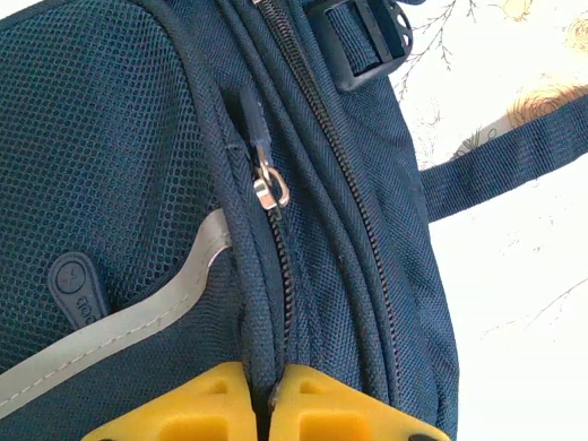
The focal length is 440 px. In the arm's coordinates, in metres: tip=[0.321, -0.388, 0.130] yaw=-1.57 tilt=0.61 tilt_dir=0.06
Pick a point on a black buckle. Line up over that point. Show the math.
Black buckle: at (369, 32)
Spot straight below the gripper: (271, 339)
Offset right in the picture ~ 0.039 m
Offset up in the picture ~ 0.115 m
Picture right, in the arm's axes = (cos(yaw), sin(yaw)) = (cos(-1.57), sin(-1.57)) = (0.001, -1.000)
Picture up, in the arm's axes = (-sin(yaw), cos(yaw)) = (1.000, 0.001)
Move = offset right * picture right + offset up * picture up = 0.039 * (0.001, -1.000) + 0.115 * (1.000, 0.001) = (0.115, -0.039) m
New position = tip + move = (0.321, -0.388) + (0.115, -0.039) = (0.436, -0.427) m
Length of the move = sqrt(0.115**2 + (-0.039)**2) = 0.121 m
Lined up already (within 0.02 m)? 0.121 >= 0.02, so no
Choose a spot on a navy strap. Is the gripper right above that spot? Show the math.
Navy strap: at (521, 149)
Spot straight below the gripper: (271, 339)
Offset right in the picture ~ 0.116 m
Offset up in the picture ~ 0.084 m
Picture right, in the arm's axes = (cos(yaw), sin(yaw)) = (cos(-1.57), sin(-1.57)) = (0.001, -1.000)
Picture up, in the arm's axes = (-sin(yaw), cos(yaw)) = (1.000, 0.001)
Move = offset right * picture right + offset up * picture up = 0.116 * (0.001, -1.000) + 0.084 * (1.000, 0.001) = (0.084, -0.116) m
New position = tip + move = (0.321, -0.388) + (0.084, -0.116) = (0.405, -0.504) m
Length of the move = sqrt(0.084**2 + (-0.116)**2) = 0.143 m
Lined up (within 0.02 m)? 0.143 >= 0.02, so no
